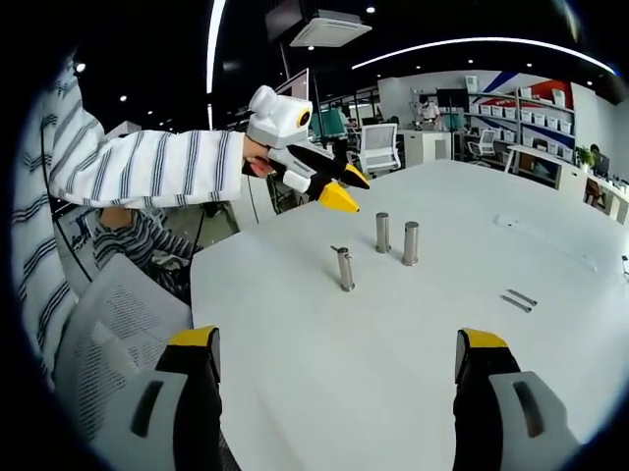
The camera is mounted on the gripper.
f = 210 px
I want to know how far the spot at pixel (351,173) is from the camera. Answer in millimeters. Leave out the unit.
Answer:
280
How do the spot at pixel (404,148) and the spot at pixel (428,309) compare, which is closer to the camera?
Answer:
spot at pixel (428,309)
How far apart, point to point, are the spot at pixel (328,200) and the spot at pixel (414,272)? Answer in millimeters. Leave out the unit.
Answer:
158
